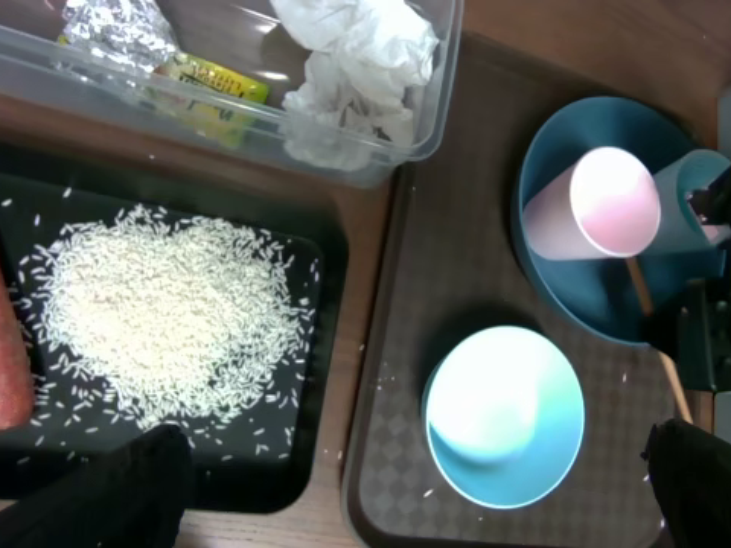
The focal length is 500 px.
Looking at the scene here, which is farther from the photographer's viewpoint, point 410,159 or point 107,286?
point 107,286

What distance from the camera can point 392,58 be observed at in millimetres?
325

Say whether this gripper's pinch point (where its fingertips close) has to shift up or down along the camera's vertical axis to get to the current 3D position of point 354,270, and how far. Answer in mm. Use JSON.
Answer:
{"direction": "up", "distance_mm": 37}

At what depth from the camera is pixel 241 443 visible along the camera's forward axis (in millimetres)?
331

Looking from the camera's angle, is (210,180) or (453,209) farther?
(453,209)

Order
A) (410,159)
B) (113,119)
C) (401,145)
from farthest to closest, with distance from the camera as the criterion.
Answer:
(113,119), (401,145), (410,159)

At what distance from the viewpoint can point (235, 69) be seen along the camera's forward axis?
0.368m

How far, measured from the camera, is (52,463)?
1.008 feet

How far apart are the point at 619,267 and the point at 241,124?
0.326m

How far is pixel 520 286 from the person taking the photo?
392 mm

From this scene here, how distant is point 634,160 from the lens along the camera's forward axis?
0.328 meters

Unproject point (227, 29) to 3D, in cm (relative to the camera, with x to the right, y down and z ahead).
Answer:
(-10.0, -17.9, 37.2)

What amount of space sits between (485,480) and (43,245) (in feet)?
1.072

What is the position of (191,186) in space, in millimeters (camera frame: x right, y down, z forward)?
(-117, -59, 349)

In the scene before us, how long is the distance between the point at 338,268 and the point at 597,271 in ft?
0.735

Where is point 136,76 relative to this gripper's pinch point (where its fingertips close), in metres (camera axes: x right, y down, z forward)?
(-0.123, -0.133, 0.166)

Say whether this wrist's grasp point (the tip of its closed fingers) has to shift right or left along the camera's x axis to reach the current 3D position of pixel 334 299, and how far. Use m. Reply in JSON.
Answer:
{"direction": "left", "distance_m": 0.030}

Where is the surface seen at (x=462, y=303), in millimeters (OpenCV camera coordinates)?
(76, 23, 379)

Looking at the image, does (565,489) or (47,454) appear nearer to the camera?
(47,454)

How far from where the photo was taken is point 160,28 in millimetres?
339

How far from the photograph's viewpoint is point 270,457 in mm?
334

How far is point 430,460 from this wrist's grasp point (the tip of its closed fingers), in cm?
28.1

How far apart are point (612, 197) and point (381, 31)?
0.662 feet

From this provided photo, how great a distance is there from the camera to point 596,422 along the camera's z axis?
38.8cm

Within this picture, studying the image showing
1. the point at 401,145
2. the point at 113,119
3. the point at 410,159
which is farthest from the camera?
the point at 113,119

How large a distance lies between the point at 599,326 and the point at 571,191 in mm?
131

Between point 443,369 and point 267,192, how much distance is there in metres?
0.178
